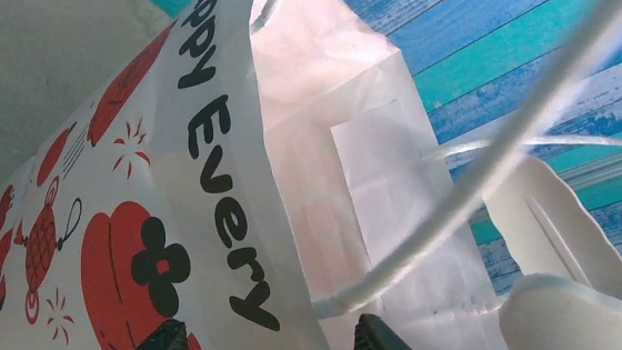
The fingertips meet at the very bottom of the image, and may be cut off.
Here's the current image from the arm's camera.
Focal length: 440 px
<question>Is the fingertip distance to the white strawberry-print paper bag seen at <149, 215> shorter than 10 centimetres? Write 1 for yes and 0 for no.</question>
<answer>1</answer>
